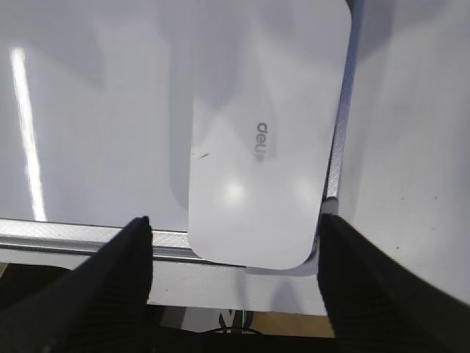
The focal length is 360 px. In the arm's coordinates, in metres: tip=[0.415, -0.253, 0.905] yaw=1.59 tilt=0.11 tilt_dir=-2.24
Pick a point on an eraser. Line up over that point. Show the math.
Eraser: pixel (264, 140)
Spot straight below the gripper: (239, 184)
Gap right in the picture: about 0.011 m
Gap up in the picture: about 0.022 m
Picture right, in the arm's axes = (cos(yaw), sin(yaw)) = (cos(1.59), sin(1.59)) = (-0.019, 1.000)
Picture up, in the arm's axes = (-sin(yaw), cos(yaw)) = (-1.000, -0.019)
Move = gap right * picture right + gap up * picture up = 0.011 * (-0.019, 1.000) + 0.022 * (-1.000, -0.019) = (-0.022, 0.011) m
Target = tip + move = (0.415, -0.253) + (-0.022, 0.011) = (0.393, -0.242) m
Length of the move = sqrt((-0.022)^2 + 0.011^2) = 0.025 m
Lined up already (within 0.02 m)? 0.025 >= 0.02, so no
